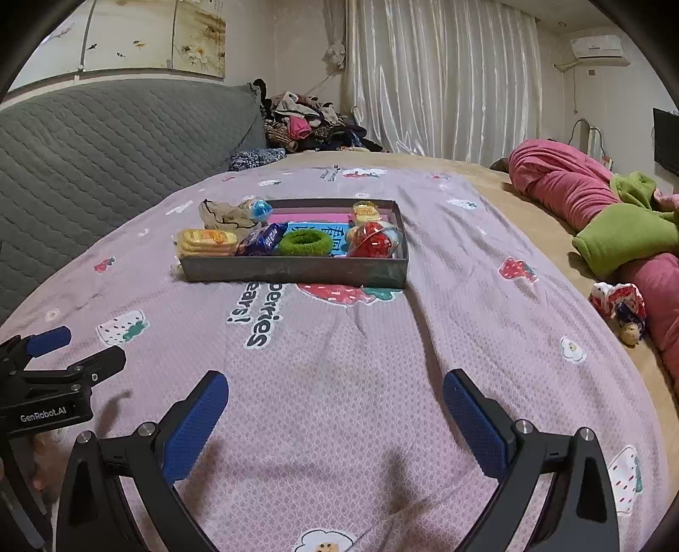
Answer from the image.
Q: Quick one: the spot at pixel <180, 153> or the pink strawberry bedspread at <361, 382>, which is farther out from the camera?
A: The spot at pixel <180, 153>, by depth.
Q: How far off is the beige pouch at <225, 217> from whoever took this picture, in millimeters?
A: I'd say 386 mm.
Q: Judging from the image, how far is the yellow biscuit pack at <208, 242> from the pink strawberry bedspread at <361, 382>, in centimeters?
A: 27.1 cm or so.
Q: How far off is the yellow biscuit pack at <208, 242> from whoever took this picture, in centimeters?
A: Looks like 31.6 cm.
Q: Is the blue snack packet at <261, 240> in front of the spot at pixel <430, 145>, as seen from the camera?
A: Yes.
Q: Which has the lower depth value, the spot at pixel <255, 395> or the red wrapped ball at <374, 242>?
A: Going with the spot at pixel <255, 395>.
